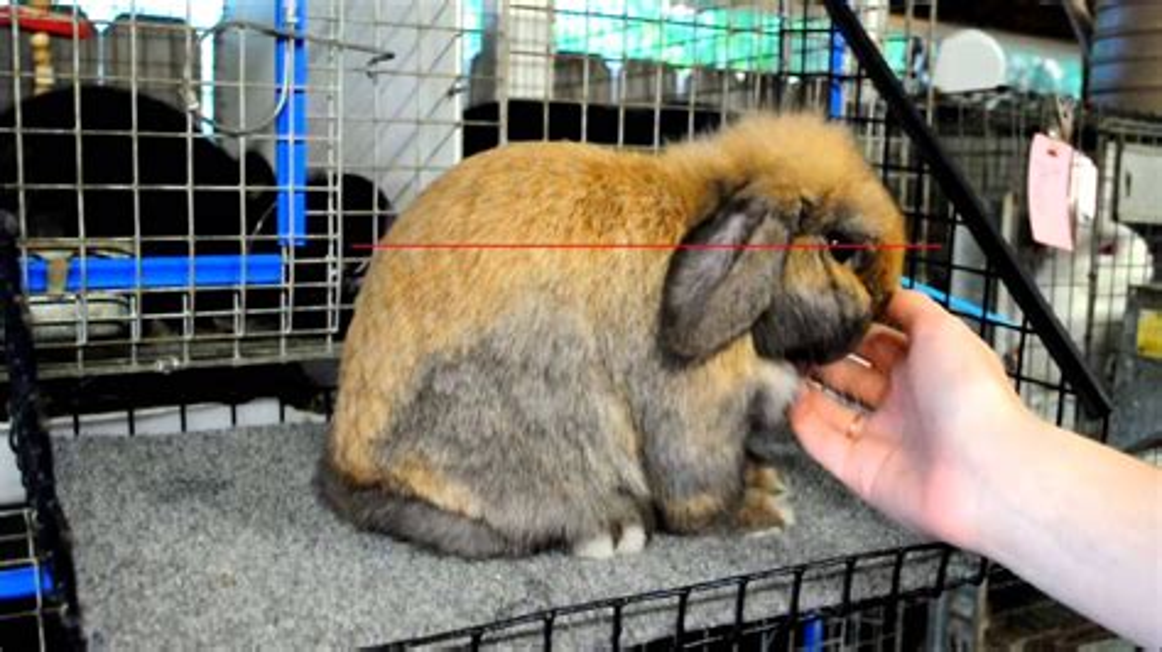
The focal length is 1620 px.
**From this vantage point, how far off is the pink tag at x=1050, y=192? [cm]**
approx. 117.1 cm

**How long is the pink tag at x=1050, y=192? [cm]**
approx. 8.0 cm

